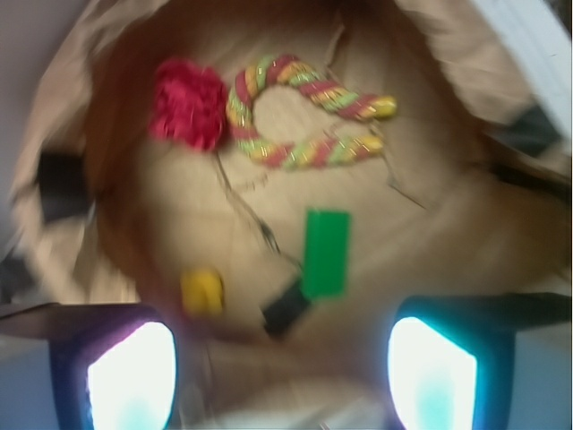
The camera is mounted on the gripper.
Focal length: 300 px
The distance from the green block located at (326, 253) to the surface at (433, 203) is 83 mm.
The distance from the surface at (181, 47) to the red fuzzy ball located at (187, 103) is 45 mm.
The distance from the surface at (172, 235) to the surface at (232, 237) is 46 mm.
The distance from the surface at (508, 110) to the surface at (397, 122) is 97 mm.
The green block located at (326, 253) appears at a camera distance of 210 mm.
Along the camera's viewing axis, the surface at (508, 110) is 103 mm out.
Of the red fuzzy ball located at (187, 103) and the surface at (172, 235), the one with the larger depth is the surface at (172, 235).
